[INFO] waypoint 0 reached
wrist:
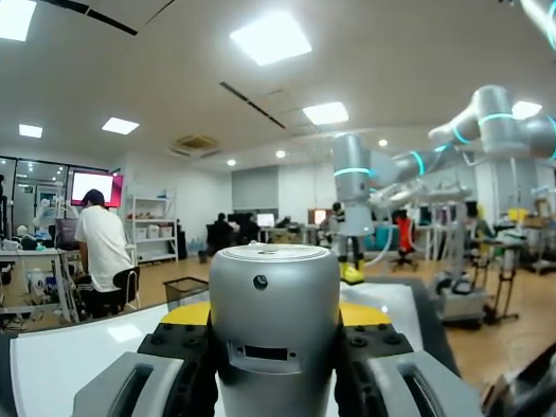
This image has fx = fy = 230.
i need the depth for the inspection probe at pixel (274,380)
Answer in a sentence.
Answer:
Along the camera's viewing axis, the inspection probe at pixel (274,380) is 0.2 feet out.
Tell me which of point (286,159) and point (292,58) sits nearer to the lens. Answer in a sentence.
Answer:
Between point (286,159) and point (292,58), the lens is nearest to point (292,58).
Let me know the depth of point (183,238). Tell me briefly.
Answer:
Point (183,238) sits 16.7 feet from the camera.
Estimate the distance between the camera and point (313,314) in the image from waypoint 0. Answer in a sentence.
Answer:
From where the picture was taken, point (313,314) in the image from waypoint 0 is about 0.2 feet away.
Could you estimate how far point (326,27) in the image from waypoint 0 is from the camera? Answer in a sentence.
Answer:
The camera is separated from point (326,27) in the image from waypoint 0 by 4.9 feet.
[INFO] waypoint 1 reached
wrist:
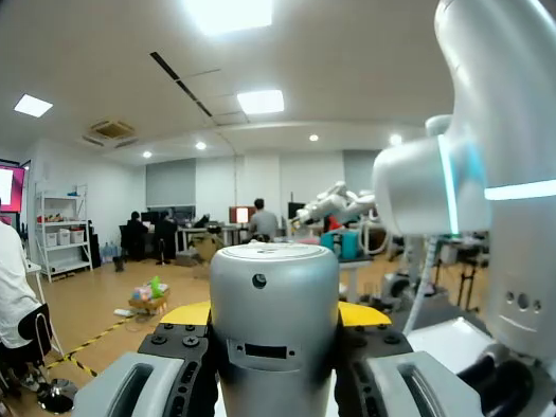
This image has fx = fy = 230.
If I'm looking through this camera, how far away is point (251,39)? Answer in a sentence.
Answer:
From where the picture was taken, point (251,39) is about 5.4 feet away.
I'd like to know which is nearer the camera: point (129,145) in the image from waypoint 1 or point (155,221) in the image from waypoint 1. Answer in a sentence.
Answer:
Comparing how far point (129,145) in the image from waypoint 1 and point (155,221) in the image from waypoint 1 are from the camera, the nearer is point (129,145) in the image from waypoint 1.
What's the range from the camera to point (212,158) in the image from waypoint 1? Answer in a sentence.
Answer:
The picture puts point (212,158) in the image from waypoint 1 at a depth of 16.0 feet.
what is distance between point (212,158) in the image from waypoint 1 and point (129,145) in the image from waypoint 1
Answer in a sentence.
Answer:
The direct distance between point (212,158) in the image from waypoint 1 and point (129,145) in the image from waypoint 1 works out to 6.3 feet.
